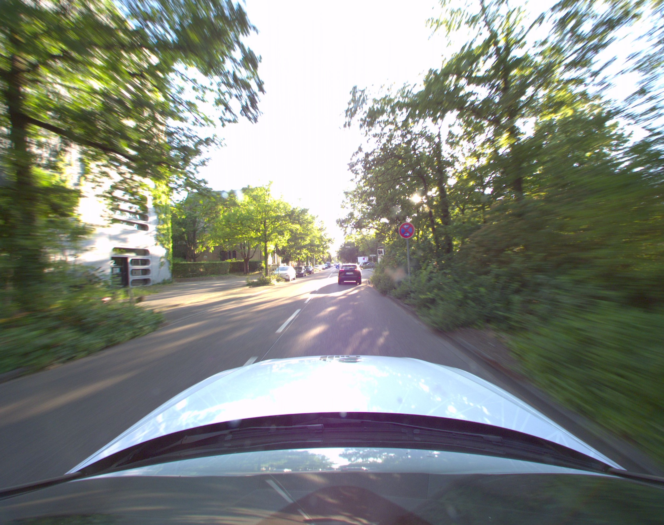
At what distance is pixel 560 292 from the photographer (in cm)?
312

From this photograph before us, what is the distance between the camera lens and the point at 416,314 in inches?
267

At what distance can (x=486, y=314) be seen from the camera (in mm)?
5173

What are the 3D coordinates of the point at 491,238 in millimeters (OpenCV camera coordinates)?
(3524, -502, 5661)

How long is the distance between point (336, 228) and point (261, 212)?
1714 centimetres

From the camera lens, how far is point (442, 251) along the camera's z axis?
11.4 meters

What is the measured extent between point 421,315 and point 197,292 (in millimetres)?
14134

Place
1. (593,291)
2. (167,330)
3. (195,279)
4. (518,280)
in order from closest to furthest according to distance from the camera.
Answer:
(593,291)
(518,280)
(167,330)
(195,279)

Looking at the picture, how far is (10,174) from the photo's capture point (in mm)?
4055

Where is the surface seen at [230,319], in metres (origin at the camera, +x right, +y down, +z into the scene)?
(-3.12, 1.69, 7.33)

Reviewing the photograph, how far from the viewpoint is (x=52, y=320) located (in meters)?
4.75

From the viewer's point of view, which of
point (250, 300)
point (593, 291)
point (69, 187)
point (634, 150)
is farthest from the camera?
point (250, 300)

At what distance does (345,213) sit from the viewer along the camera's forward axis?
34.7 m

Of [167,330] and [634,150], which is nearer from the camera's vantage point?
[634,150]

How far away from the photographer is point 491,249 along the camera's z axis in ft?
18.5

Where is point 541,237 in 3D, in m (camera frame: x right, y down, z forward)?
(3.46, -0.39, 4.19)

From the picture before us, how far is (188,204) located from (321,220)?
49.9m

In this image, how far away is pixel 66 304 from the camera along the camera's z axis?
17.9 ft

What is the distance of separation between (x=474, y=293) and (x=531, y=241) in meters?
1.67

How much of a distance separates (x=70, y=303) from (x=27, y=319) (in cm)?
66

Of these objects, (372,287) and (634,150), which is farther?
(372,287)

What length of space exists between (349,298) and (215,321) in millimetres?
5480
